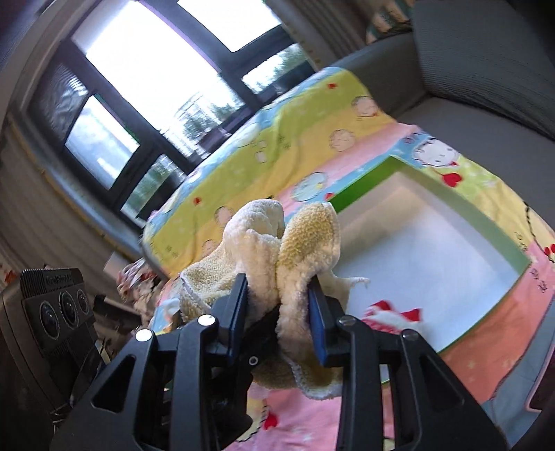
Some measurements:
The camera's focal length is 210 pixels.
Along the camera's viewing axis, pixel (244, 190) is 639 millimetres out.
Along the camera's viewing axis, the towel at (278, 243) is 122 millimetres out.
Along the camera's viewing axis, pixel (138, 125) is 982 millimetres out.
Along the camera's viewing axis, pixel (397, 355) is 62 millimetres out.
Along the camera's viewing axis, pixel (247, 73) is 977 millimetres out.
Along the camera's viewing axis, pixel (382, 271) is 264 millimetres out.
